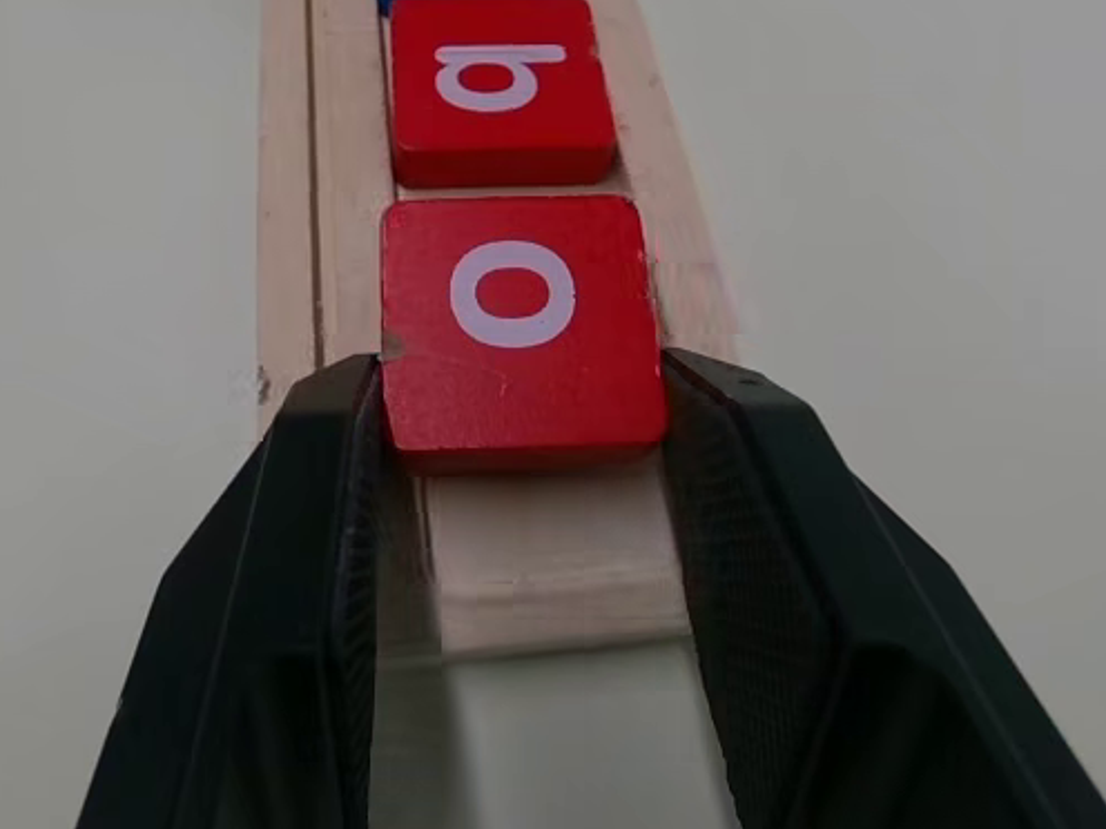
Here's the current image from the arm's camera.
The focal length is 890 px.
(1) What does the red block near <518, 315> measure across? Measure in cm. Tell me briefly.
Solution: To grasp the red block near <518, 315>, the gripper must open about 2.9 cm.
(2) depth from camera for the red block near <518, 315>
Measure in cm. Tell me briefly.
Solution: The red block near <518, 315> has a depth from the camera of 9.6 cm.
